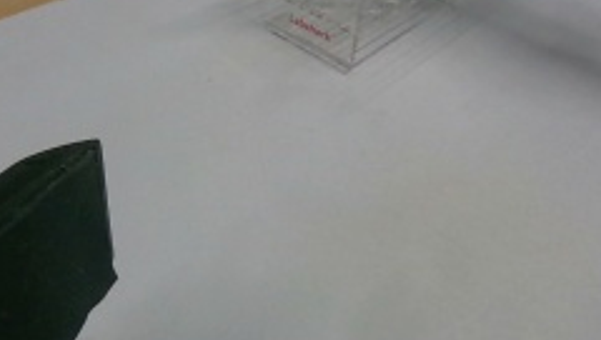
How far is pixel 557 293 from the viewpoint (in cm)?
26.1

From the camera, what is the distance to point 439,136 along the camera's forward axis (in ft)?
1.100

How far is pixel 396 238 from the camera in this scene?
276 mm

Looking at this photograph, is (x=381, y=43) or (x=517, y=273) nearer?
(x=517, y=273)

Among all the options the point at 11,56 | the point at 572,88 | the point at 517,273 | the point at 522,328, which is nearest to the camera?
the point at 522,328

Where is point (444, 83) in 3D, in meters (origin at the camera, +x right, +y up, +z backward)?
(0.101, 0.061, -0.376)

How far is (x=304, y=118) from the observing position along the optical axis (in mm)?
335

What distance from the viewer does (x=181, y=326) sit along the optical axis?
234 millimetres

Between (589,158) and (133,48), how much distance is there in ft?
1.002

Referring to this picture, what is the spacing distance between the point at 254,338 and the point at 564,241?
0.559 feet

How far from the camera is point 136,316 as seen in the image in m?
0.235

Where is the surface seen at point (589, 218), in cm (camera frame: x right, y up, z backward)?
(16.1, -2.7, -29.8)

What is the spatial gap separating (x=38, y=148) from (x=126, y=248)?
87 millimetres

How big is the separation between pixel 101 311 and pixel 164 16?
0.242 m

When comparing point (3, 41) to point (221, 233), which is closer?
point (221, 233)

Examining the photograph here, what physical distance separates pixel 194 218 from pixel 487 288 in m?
0.147

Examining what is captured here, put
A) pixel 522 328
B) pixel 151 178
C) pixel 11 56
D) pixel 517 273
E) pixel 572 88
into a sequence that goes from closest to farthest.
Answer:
pixel 522 328, pixel 517 273, pixel 151 178, pixel 11 56, pixel 572 88

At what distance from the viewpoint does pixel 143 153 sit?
11.91 inches

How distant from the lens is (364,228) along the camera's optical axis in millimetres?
280

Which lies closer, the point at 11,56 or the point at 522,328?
the point at 522,328

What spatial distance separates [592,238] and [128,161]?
253 millimetres

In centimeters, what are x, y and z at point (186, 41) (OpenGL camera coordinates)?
(-8.0, 9.1, -38.2)

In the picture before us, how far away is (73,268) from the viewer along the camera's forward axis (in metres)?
0.079
